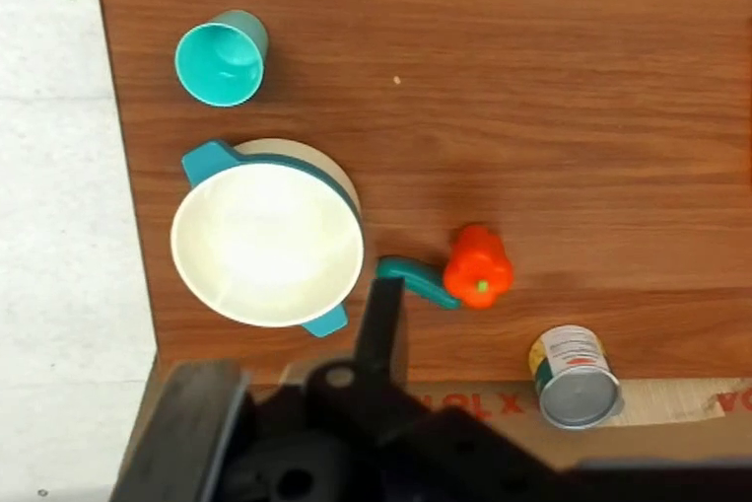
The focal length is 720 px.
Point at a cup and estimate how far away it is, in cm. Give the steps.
Location: (220, 54)
Edge pixels: (206, 22), (245, 100)
Span in pixels = √((245 - 206)² + (100 - 22)²) = 87 px
True span ≈ 5.3 cm
Distance = focal length × true span / span in pixels = 720 × 5.3 / 87 = 43.9 cm
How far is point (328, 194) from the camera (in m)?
0.47
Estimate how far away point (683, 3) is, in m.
0.49
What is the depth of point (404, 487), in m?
0.09
